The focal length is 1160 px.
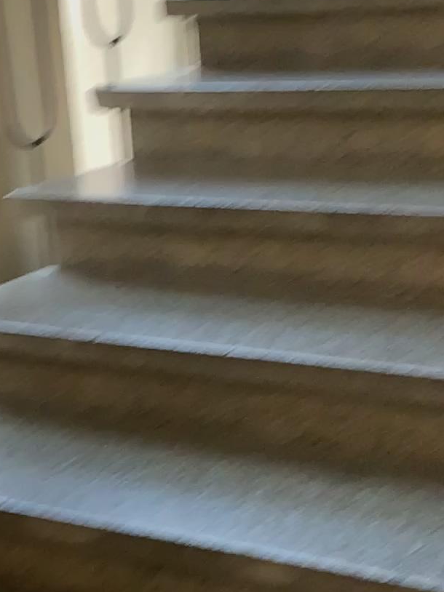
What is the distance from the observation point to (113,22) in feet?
10.7

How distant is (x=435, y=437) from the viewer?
1.68 meters

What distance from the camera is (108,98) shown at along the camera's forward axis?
2491mm

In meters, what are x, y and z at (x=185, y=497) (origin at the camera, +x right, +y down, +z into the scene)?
(-0.05, 0.29, 1.68)

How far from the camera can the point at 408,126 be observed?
7.24 feet

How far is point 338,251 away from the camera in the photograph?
2.04m

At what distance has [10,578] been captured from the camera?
1.71 m

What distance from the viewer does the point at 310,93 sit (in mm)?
2304

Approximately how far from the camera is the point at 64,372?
1930mm

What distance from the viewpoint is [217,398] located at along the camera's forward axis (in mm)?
1833
